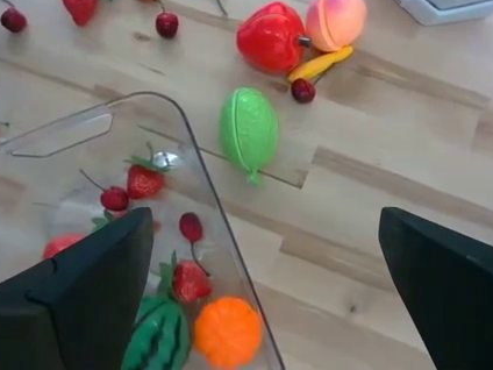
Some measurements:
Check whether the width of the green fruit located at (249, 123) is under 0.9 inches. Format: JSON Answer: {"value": false}
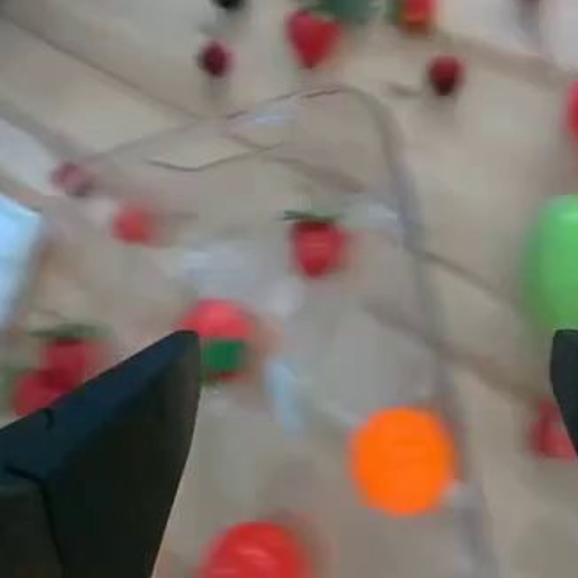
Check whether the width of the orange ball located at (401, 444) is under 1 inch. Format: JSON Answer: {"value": false}
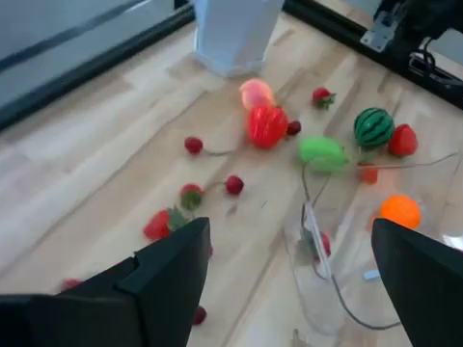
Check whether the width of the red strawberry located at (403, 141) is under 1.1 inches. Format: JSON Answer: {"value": false}
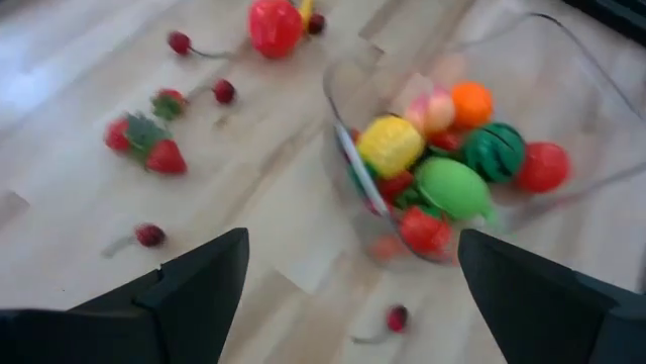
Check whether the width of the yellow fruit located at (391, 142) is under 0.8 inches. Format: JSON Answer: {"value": false}
